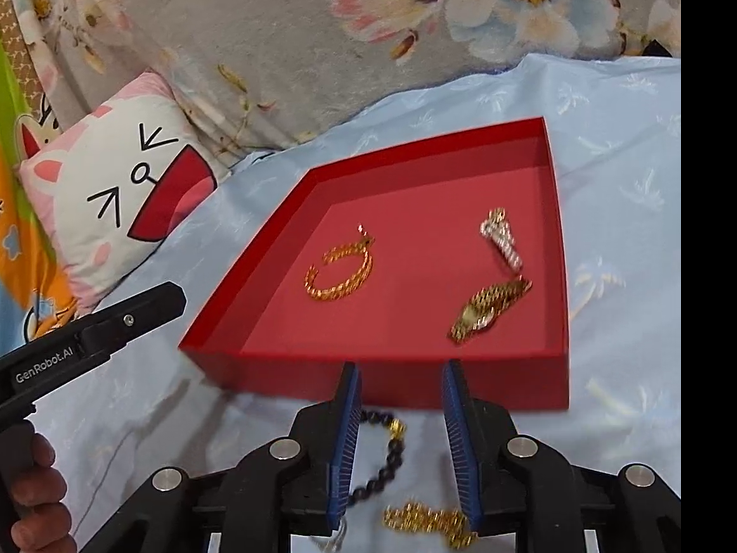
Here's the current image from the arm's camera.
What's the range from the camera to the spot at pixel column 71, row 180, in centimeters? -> 55.3 cm
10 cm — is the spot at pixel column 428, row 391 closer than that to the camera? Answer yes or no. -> No
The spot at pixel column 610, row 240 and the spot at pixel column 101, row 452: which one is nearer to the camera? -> The spot at pixel column 610, row 240
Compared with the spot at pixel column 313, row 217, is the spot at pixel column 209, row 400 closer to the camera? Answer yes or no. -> Yes
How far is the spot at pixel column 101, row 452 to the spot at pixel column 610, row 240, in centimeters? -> 45.5 cm
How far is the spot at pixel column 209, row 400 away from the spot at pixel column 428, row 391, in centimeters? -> 17.9 cm
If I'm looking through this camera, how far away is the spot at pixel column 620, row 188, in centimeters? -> 24.1 cm
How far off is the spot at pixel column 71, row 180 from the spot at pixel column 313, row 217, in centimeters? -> 48.4 cm
